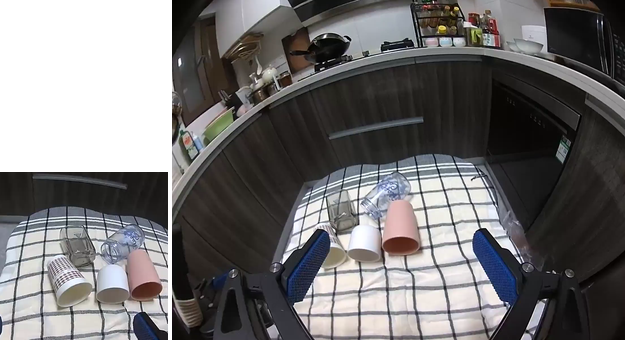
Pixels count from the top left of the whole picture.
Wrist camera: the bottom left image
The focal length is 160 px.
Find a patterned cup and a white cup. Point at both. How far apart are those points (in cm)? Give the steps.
Patterned cup: at (68, 280), depth ≈ 28.6 cm
White cup: at (112, 285), depth ≈ 28.6 cm
Difference in the image plane ≈ 8.2 cm
Depth difference = 28.6 − 28.6 = 0.0 cm
Distance = √(difference in the image plane² + depth difference²) = √(8.2² + 0.0²) = 8.2 cm
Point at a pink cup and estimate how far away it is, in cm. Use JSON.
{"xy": [143, 279], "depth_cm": 29.5}
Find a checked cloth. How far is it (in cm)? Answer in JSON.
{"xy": [69, 339], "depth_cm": 28.2}
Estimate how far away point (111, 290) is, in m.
0.291
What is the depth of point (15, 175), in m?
0.854
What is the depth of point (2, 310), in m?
0.306
